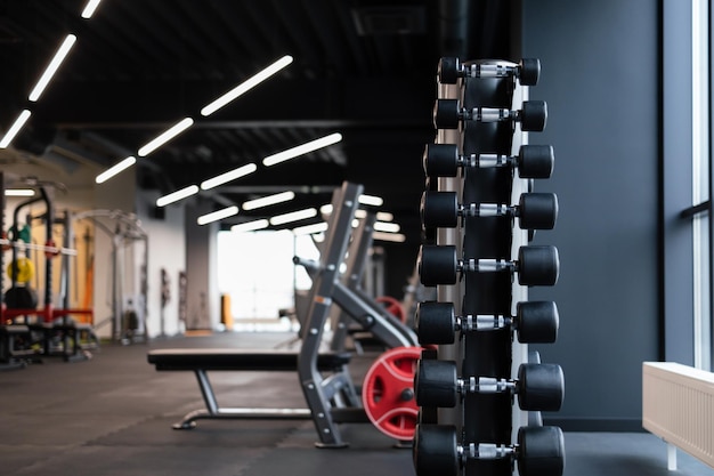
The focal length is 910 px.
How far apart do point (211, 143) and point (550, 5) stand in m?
8.27

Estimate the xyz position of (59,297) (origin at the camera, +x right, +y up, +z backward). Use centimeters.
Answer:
(-419, -84, -1287)

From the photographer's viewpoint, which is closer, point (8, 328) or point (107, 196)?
point (8, 328)

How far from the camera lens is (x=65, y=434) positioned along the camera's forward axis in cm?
513

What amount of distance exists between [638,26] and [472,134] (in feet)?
9.63

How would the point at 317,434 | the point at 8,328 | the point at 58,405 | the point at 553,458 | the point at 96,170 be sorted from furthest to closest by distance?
the point at 96,170 > the point at 8,328 > the point at 58,405 > the point at 317,434 > the point at 553,458

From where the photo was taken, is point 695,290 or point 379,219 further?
point 379,219

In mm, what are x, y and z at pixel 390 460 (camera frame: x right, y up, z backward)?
(160, -1060, -4348)

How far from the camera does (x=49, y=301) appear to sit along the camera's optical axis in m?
10.6

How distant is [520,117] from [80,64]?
729 centimetres

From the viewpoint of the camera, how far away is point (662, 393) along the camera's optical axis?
13.3 ft

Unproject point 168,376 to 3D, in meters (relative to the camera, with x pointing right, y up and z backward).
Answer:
(-1.82, -1.33, -8.82)

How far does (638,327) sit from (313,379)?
199 cm

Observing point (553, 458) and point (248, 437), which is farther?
point (248, 437)

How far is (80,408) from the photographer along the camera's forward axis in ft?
20.8

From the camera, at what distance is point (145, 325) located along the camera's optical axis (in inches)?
553

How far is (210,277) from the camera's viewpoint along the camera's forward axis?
19188mm

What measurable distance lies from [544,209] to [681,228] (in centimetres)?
279

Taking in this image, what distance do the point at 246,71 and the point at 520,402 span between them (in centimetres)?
707

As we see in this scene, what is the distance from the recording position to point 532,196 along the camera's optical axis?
278 cm

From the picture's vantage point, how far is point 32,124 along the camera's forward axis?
32.4 feet

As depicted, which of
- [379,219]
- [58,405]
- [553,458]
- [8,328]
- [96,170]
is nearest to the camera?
[553,458]

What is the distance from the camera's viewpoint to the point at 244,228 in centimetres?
2139
